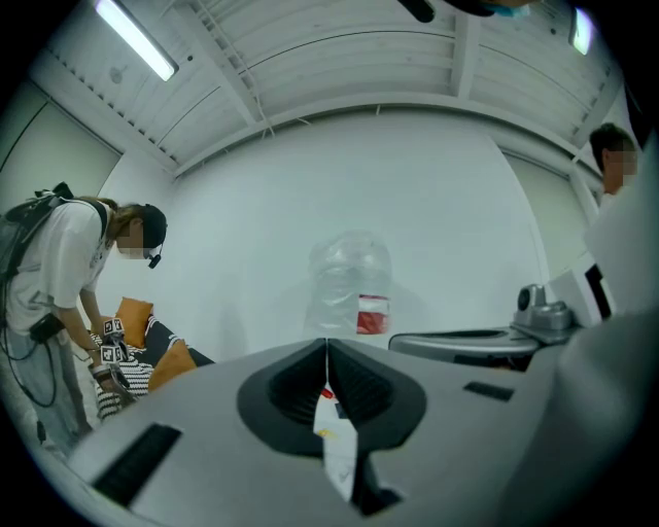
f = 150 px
How far does the camera sit from the spot at (x=374, y=316)?
The camera is 37.0 centimetres from the spot at (x=374, y=316).
Let me know the depth of the spot at (x=454, y=169).
70.9 centimetres.
Which is the far one, the spot at (x=374, y=182) or the spot at (x=350, y=289)?
I'd go with the spot at (x=374, y=182).
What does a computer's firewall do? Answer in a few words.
Filters network traffic
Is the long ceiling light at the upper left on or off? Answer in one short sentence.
The ceiling light is on.
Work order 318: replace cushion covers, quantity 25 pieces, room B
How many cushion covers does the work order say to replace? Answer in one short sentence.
The work order says to replace 25 pieces.
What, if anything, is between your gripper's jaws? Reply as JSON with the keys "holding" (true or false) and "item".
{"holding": true, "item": "thin white item with small red and yellow marks"}
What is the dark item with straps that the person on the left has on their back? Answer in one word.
Backpack
Using depth, how far is the spot at (x=350, y=289) from the spot at (x=309, y=212)?
Around 62.7 centimetres, point to point.
